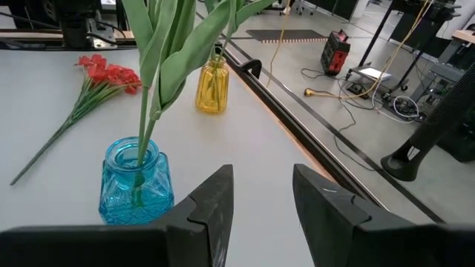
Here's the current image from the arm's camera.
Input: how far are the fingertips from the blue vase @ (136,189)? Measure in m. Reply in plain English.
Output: The gap is 0.164 meters.
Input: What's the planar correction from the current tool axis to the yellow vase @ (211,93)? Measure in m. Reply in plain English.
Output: Shift 0.071 meters to the left and 0.035 meters down.
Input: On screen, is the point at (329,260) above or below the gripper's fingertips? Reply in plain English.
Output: The point at (329,260) appears below the gripper's fingertips in the shot.
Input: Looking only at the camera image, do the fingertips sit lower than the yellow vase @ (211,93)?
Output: Yes.
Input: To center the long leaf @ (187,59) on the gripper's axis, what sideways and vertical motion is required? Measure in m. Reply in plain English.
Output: To line the gripper up with the long leaf @ (187,59) in its own frame, it should move 0.038 meters to the left and 0.049 meters up.
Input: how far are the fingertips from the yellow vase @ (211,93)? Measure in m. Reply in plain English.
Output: The gap is 0.395 meters.
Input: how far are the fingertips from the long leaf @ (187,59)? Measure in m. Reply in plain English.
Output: The gap is 0.068 meters.
